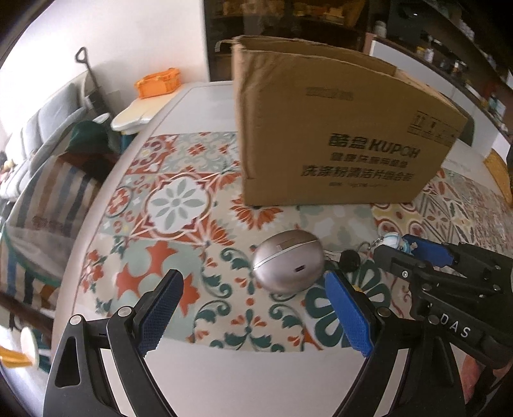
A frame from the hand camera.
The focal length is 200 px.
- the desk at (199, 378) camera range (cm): 11.5
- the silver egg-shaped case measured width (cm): 6.0
